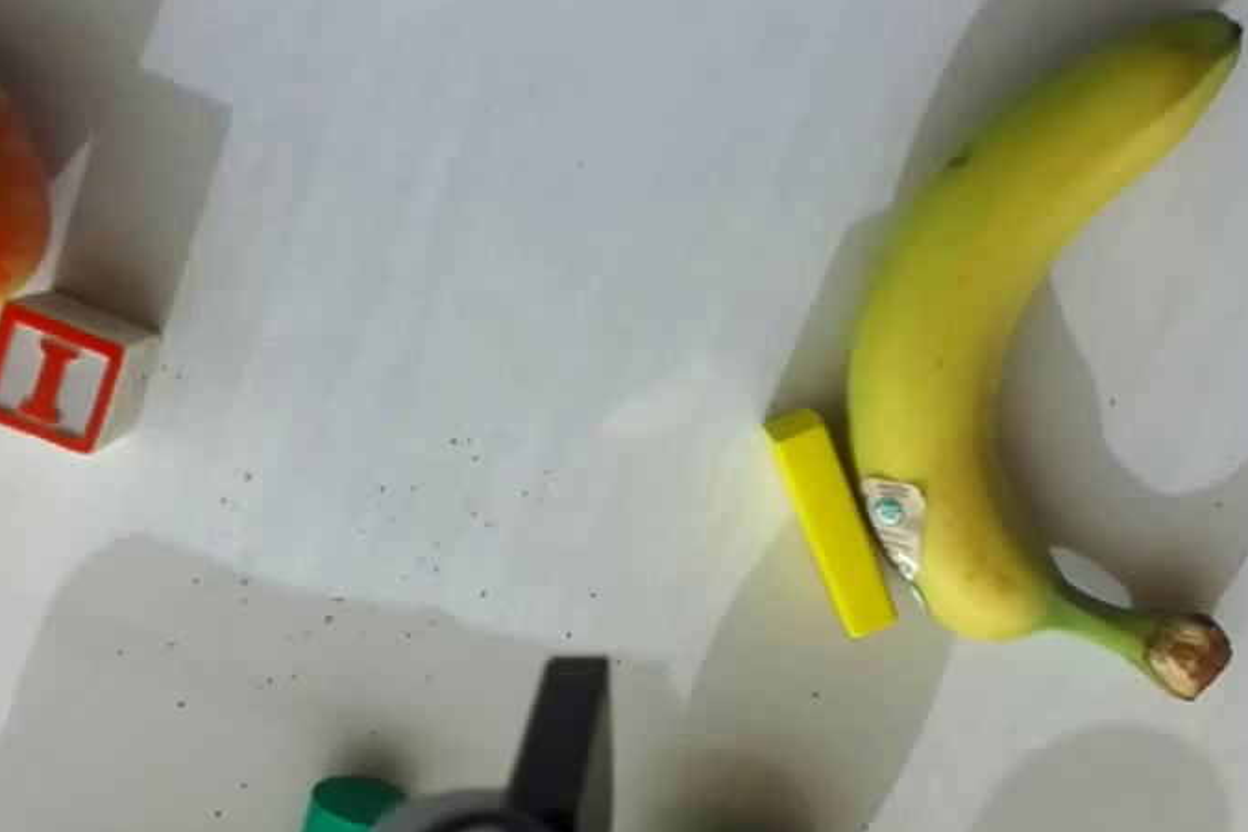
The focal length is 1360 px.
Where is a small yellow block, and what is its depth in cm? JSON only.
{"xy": [825, 503], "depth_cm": 36.6}
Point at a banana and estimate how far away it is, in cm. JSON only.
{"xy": [1071, 143], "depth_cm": 33.7}
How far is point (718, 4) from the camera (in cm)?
35.2
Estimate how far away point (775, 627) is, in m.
0.402
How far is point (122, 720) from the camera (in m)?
0.389
